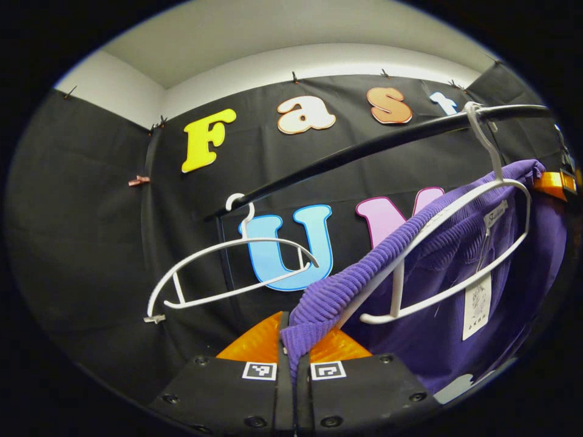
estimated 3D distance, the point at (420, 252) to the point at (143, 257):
0.94 meters
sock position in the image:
not in frame
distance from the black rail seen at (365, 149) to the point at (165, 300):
0.93 meters
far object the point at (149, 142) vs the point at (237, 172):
the point at (149, 142)
